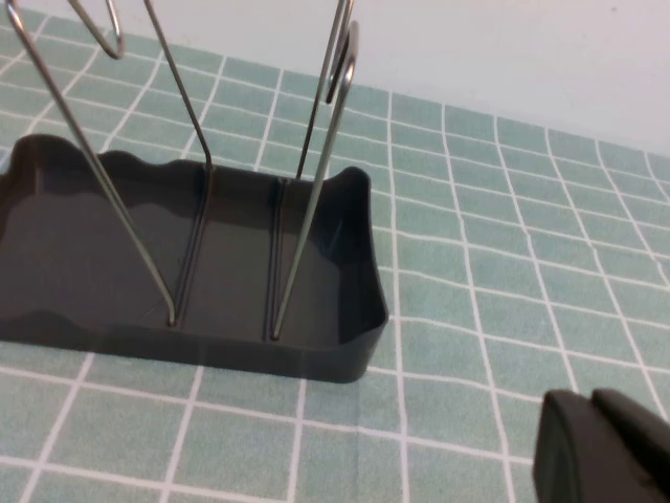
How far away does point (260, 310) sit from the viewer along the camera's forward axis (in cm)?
45.1

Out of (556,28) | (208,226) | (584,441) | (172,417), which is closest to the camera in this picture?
(584,441)

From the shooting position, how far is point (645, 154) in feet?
2.616

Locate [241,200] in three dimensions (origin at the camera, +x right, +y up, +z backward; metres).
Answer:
(-0.076, 0.054, -0.528)

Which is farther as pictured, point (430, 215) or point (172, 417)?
point (430, 215)

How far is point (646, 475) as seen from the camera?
87 mm

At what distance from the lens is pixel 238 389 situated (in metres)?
0.395

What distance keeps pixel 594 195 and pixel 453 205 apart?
0.187 m

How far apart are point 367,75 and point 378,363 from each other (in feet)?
1.373

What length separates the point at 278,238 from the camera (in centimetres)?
51.4

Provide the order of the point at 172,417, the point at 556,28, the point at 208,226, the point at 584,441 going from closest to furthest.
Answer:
1. the point at 584,441
2. the point at 172,417
3. the point at 208,226
4. the point at 556,28

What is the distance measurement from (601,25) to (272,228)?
0.447 meters

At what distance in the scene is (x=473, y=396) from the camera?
0.439m

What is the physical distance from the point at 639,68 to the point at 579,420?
2.446 feet

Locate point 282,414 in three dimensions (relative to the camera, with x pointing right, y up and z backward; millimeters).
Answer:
(-31, -92, -390)

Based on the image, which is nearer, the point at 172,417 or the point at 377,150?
the point at 172,417

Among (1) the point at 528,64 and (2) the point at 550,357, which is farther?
(1) the point at 528,64

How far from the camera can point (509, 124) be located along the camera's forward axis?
755 mm

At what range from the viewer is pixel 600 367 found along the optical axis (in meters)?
0.492

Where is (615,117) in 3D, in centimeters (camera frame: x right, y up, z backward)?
(34.3, 17.9, -77.8)

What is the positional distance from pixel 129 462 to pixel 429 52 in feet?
1.818

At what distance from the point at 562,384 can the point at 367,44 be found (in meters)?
0.434

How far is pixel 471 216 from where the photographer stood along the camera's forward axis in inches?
23.55
